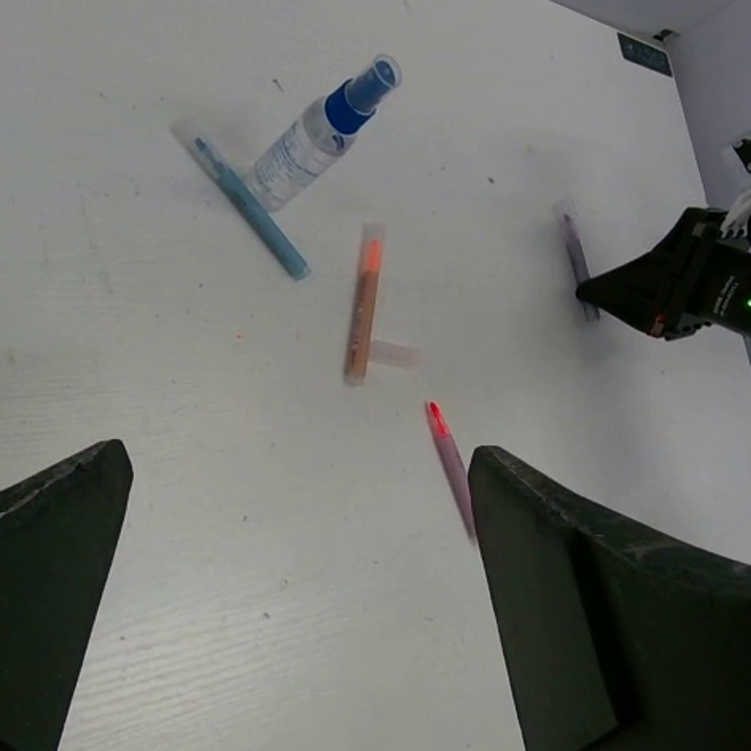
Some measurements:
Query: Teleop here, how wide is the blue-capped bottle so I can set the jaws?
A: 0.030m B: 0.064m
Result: A: 0.030m
